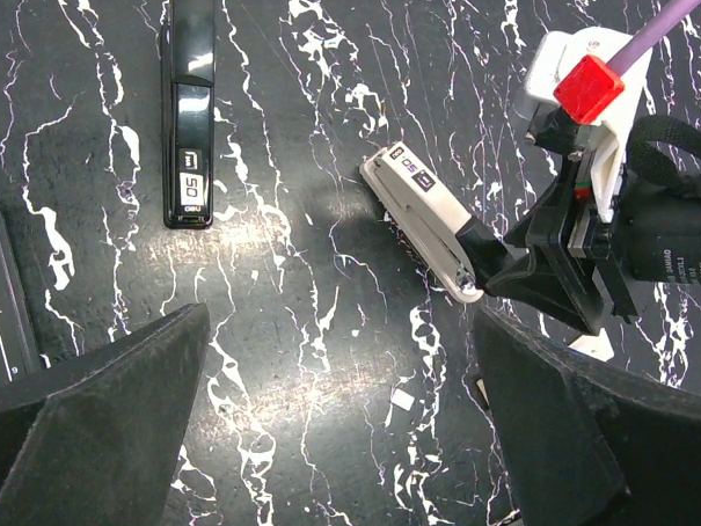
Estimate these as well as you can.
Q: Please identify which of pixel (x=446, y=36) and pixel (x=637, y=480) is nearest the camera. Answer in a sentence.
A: Pixel (x=637, y=480) is closer.
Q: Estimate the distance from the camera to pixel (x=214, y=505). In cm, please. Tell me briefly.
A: Approximately 30.7 cm.
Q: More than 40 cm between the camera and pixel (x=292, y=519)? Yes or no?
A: No.
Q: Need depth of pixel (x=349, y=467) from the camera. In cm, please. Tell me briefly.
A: Depth: 34.7 cm.
